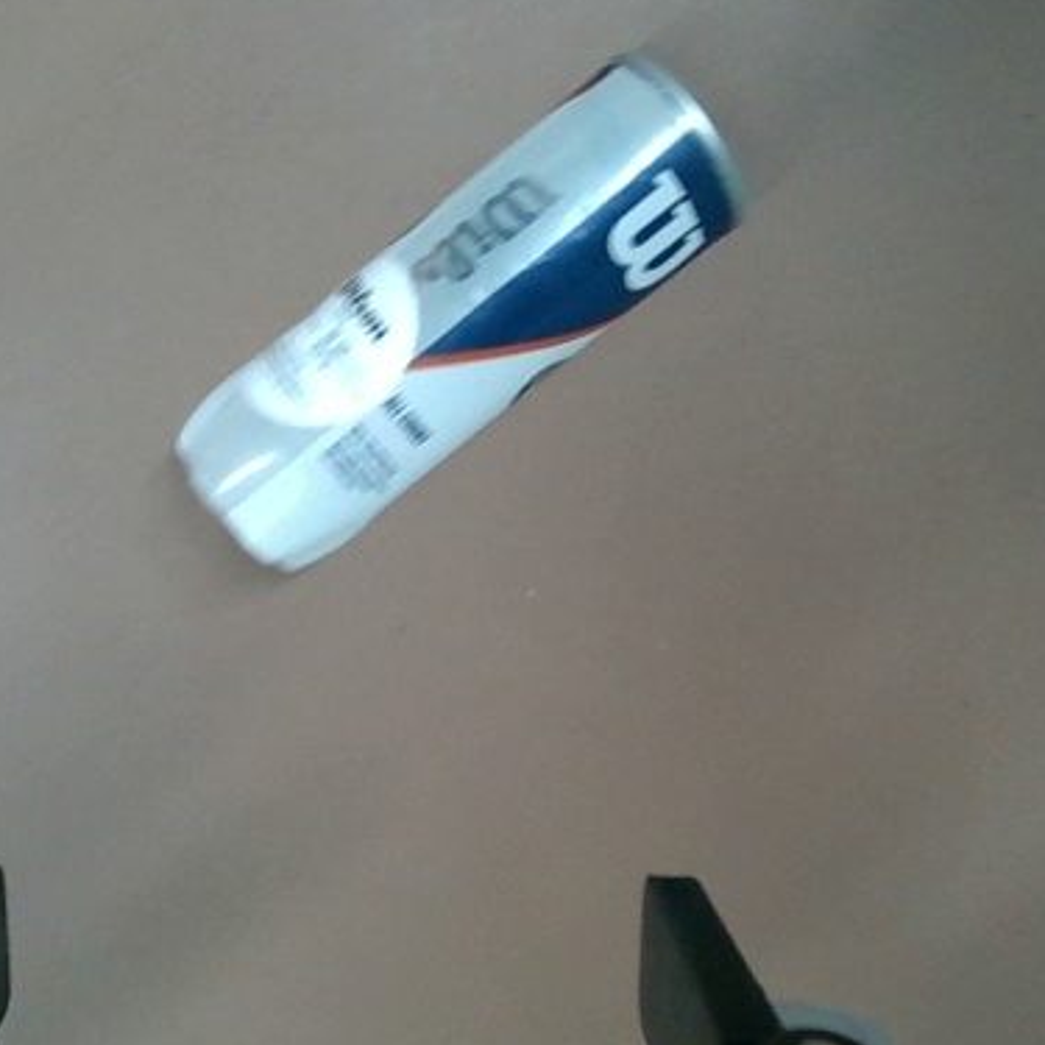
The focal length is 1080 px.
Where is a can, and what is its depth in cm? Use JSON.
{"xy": [452, 313], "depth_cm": 36.2}
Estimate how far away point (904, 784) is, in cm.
49.5
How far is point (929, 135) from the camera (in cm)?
42.9
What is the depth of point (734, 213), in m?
0.373
